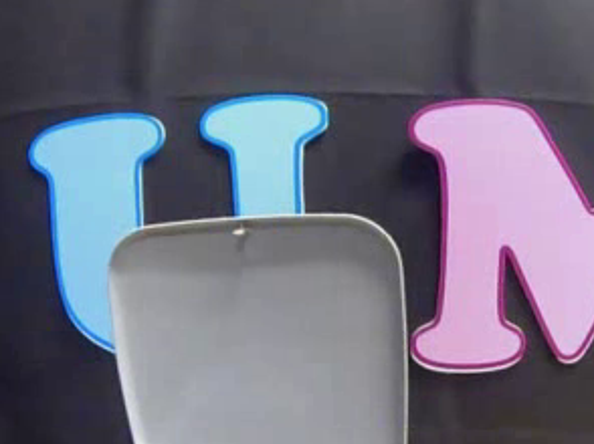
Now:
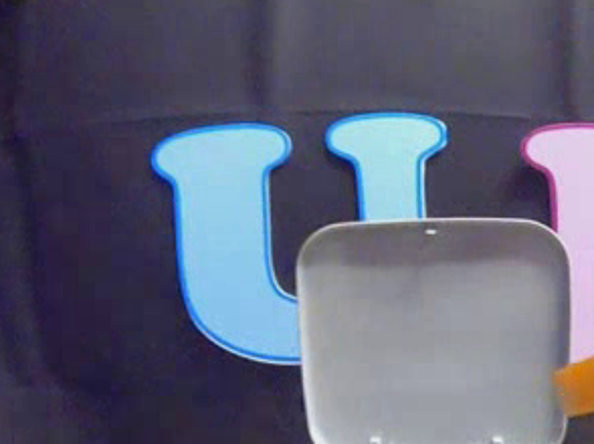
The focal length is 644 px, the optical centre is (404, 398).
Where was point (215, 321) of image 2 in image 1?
[89, 317]
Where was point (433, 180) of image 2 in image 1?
[312, 166]
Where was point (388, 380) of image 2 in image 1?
[210, 395]
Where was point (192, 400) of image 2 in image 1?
[75, 395]
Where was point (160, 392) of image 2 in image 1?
[46, 391]
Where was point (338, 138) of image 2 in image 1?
[213, 124]
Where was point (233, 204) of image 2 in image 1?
[107, 197]
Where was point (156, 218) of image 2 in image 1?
[34, 213]
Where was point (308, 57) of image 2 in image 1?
[186, 41]
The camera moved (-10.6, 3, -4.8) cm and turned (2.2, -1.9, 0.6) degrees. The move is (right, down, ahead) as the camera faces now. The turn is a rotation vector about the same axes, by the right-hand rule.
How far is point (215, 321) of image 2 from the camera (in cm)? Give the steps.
In image 1: (89, 317)
Lens distortion: too large to triangulate
Depth by eye ≈ 71.6 cm
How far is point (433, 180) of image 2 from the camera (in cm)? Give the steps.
In image 1: (312, 166)
Lens distortion: too large to triangulate
Depth by eye ≈ 67.0 cm
